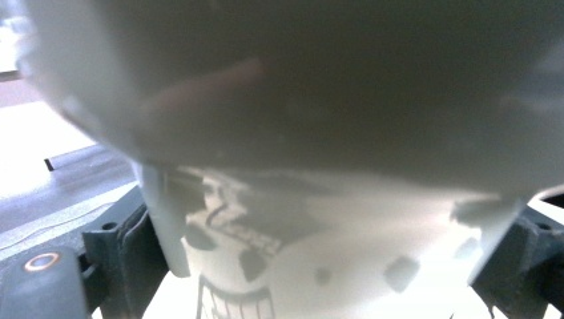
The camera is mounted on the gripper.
Operator: what is distance of the surface at (7, 208) to the camera
Give it in metres.
Robot: It's about 1.4 m away.
Operator: How far into the scene is the surface at (73, 201), counting from the camera? Give it in metres.
Robot: Roughly 1.5 m from the viewpoint.
Operator: Tell me how far into the scene the surface at (53, 188) sits, measured from the camera. Give it in metres.
Robot: Somewhere near 1.6 m.
